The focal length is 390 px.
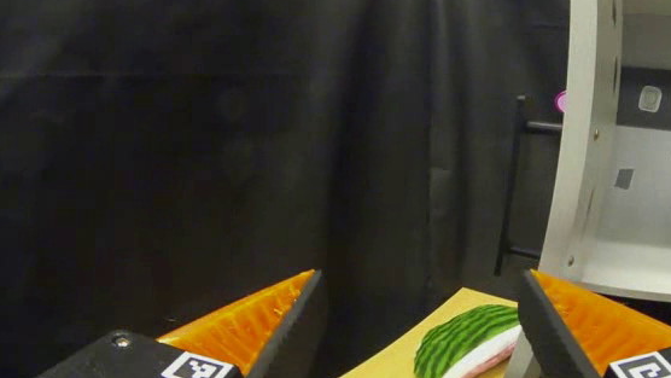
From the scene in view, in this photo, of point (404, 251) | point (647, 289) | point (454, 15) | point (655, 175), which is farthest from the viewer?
point (404, 251)

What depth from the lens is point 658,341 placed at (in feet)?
0.238

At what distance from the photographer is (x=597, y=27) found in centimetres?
15.5

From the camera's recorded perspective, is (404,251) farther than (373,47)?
Yes

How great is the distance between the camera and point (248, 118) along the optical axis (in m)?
0.520

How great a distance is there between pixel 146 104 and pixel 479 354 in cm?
73.6

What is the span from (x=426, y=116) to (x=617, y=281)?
0.535m

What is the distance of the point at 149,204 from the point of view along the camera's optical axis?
440mm

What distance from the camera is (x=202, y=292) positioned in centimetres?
52.0

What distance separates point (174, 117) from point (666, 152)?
2.531 ft

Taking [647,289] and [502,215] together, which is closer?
[647,289]

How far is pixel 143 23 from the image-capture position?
0.368 m

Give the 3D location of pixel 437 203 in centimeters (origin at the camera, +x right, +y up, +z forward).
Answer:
(22.7, -4.1, 85.2)

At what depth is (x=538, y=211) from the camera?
2.378 feet

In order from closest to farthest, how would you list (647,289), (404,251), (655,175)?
(647,289), (655,175), (404,251)

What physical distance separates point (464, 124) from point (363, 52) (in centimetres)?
28.2

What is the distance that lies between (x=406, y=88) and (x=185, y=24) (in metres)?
0.472

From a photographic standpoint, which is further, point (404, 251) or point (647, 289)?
point (404, 251)

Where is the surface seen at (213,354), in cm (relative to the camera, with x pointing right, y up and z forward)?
(-3.7, -5.5, 9.8)

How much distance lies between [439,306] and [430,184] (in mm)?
351

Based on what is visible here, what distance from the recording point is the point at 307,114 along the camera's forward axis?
1.947 ft

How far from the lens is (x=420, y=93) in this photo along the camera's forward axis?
0.761 metres

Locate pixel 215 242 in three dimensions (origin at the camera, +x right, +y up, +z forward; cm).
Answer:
(-17.0, -9.0, 52.5)
